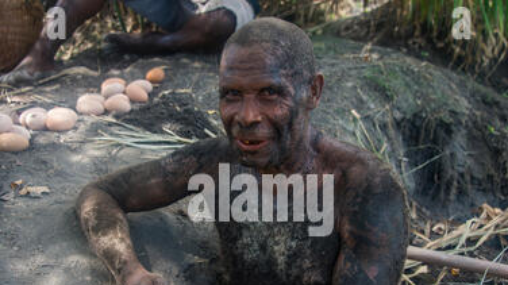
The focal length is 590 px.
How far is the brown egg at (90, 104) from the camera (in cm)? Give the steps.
Edge pixels: (75, 108), (105, 108)
Actual size ≈ 19.8 cm
Size in the image = 105 - 75 = 30 px
Distance = focal length · actual size / size in the image = 590 · 19.8 / 30 = 389.4 cm
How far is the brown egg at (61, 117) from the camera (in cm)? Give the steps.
Edge pixels: (45, 118), (78, 118)
Actual size ≈ 19.9 cm
Size in the image = 78 - 45 = 33 px
Distance = focal length · actual size / size in the image = 590 · 19.9 / 33 = 355.8 cm
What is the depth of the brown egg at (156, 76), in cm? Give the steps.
Edge pixels: (145, 75), (165, 75)
Actual size ≈ 15.0 cm
Size in the image = 165 - 145 = 20 px
Distance = focal length · actual size / size in the image = 590 · 15.0 / 20 = 442.5 cm
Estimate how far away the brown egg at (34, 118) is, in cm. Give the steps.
Edge pixels: (18, 119), (46, 119)
Actual size ≈ 17.0 cm
Size in the image = 46 - 18 = 28 px
Distance = focal length · actual size / size in the image = 590 · 17.0 / 28 = 358.2 cm
